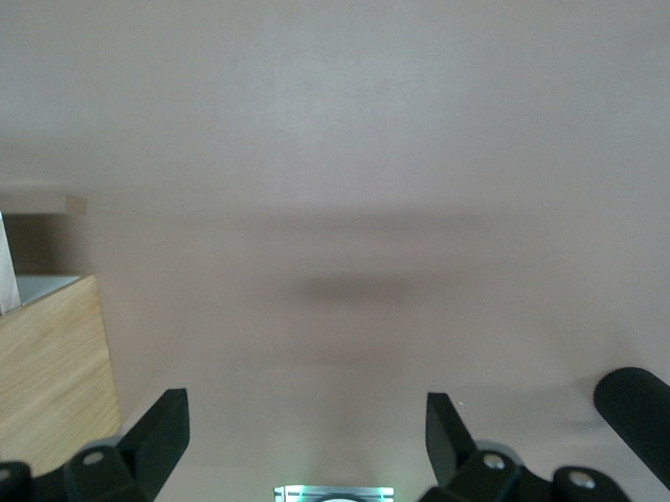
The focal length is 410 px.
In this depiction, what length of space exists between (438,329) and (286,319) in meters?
0.22

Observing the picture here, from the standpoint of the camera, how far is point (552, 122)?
0.50 m

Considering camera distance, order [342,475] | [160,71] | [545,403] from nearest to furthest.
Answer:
1. [160,71]
2. [545,403]
3. [342,475]

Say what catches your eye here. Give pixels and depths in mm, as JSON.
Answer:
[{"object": "oak box", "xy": [48, 365], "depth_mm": 488}]

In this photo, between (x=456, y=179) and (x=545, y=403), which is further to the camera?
(x=545, y=403)

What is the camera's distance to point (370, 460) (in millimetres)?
647

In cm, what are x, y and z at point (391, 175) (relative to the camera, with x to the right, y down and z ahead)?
(6.9, -10.0, 52.5)

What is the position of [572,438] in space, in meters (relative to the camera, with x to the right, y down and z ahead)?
(0.365, 0.290, 0.625)

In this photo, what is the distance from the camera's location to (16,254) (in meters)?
0.57

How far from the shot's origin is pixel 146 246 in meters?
0.56

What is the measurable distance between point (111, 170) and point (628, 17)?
26.09 inches

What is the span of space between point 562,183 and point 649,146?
0.11 metres

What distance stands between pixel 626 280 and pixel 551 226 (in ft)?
0.45

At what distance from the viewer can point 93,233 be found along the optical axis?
1.830ft

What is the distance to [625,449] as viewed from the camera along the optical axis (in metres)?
0.63

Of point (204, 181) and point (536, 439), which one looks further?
point (536, 439)

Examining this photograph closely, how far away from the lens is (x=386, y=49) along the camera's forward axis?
484 mm

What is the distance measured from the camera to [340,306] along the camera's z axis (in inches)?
22.68
